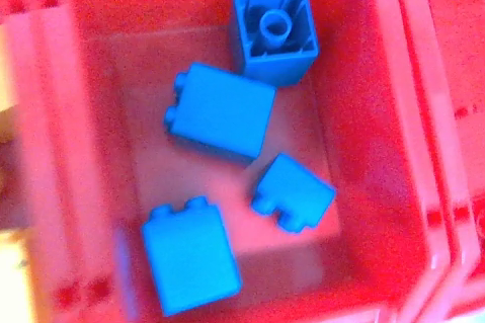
[request] Does the width of the tall blue lego @ (x=290, y=190) exceed 60 millimeters?
A. Yes B. No
[reply] B.
[request] What displacement of the tall blue lego @ (x=290, y=190), in camera-frame left/right, up/down and forward/back, would make it coincide with the orange lego @ (x=0, y=309)?
A. 111 millimeters left / 46 millimeters up / 27 millimeters back B. 111 millimeters right / 46 millimeters down / 27 millimeters back C. 111 millimeters right / 46 millimeters up / 27 millimeters back D. 111 millimeters left / 46 millimeters down / 27 millimeters back
[reply] D.
